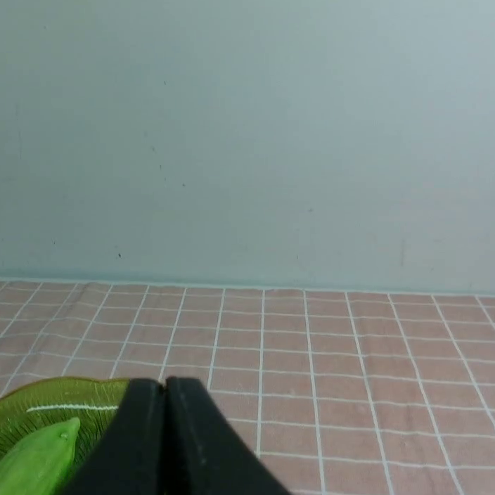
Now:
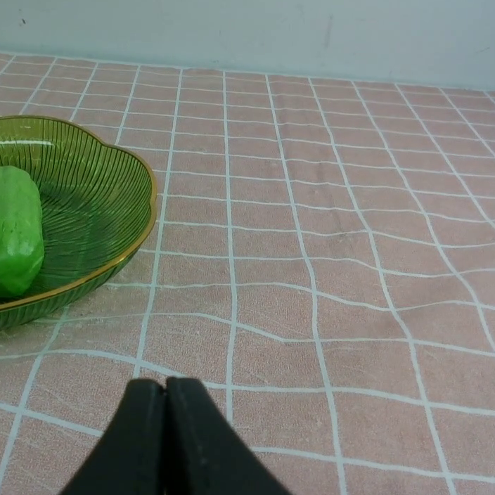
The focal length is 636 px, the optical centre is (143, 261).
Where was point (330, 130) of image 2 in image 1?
[415, 361]
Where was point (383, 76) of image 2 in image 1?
[463, 288]
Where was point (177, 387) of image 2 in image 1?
on the gripper
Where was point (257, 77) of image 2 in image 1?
[337, 296]
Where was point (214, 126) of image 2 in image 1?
[300, 360]
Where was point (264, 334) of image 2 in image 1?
out of view
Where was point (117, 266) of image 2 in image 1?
out of view
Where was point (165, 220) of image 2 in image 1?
hidden
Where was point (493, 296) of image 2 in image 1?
out of view
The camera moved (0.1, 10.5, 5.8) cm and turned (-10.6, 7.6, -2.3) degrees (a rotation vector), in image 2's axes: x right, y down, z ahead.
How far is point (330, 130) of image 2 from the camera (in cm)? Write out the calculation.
Match in image 1: (415, 361)
Lens distortion: small
Without the rotation = (415, 361) rotated by (10.6, -7.6, 2.3) degrees = (316, 249)
Parallax in y = 249 - 130 = 119 px
Pixels from centre = 249 - 261 = -12 px
Depth = (focal length * move down - pixels from centre * move ahead) / parallax = (636 * 10.5 - (-12) * 5.8) / 119 = (6678 - (-69.6)) / 119 = 6747.6 / 119 = 56.7 cm
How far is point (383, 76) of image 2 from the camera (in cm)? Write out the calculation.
Match in image 1: (463, 288)
Lens distortion: small
Without the rotation = (463, 288) rotated by (10.6, -7.6, 2.3) degrees = (366, 182)
Parallax in y = 182 - 76 = 106 px
Pixels from centre = 182 - 261 = -79 px
Depth = (focal length * move down - pixels from centre * move ahead) / parallax = (636 * 10.5 - (-79) * 5.8) / 106 = (6678 - (-458.2)) / 106 = 7136.2 / 106 = 67.3 cm
